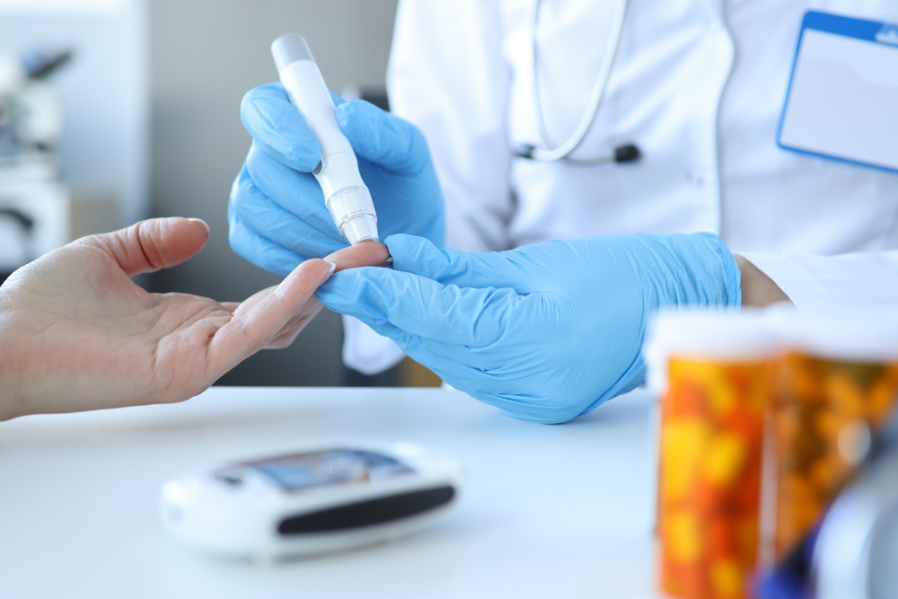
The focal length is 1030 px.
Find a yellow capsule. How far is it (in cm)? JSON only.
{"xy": [724, 459], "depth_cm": 26.1}
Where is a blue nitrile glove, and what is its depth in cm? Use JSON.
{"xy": [533, 312], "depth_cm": 43.3}
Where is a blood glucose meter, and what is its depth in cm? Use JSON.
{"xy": [309, 500], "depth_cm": 29.2}
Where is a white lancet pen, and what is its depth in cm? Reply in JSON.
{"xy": [329, 137], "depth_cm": 51.8}
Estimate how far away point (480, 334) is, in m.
0.431
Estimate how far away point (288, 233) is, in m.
0.568
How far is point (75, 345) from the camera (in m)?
0.439
